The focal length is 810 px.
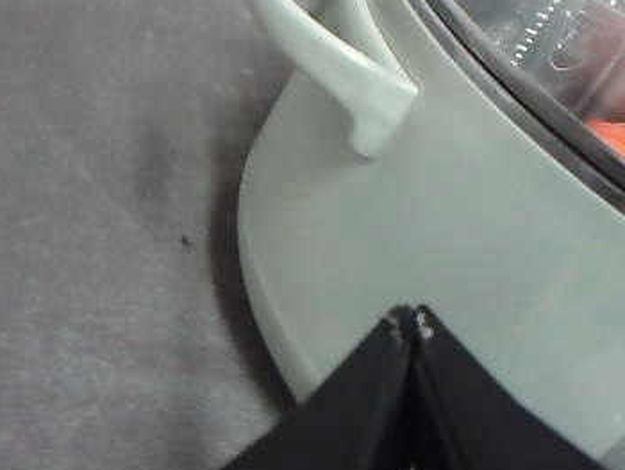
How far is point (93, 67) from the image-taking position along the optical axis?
1.173 feet

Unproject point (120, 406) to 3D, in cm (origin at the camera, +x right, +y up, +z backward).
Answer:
(-5.5, -4.9, -24.8)

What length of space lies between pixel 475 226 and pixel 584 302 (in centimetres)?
3.1

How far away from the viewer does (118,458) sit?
0.237 meters

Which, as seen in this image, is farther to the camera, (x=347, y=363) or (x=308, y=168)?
(x=308, y=168)

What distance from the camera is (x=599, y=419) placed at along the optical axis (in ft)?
0.626

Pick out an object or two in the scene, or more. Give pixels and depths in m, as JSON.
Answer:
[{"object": "steamer", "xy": [433, 242], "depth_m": 0.202}]

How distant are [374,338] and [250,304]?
15.5cm

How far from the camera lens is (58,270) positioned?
0.898 feet

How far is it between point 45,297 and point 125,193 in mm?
59

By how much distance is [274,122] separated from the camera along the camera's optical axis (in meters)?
0.274

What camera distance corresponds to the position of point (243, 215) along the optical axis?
27.7 centimetres

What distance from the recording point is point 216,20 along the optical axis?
43.2 cm

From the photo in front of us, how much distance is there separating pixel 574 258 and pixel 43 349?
0.157 m

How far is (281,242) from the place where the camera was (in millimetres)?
250

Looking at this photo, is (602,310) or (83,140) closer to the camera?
(602,310)

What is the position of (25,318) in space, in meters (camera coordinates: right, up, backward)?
(-0.084, -0.024, -0.256)
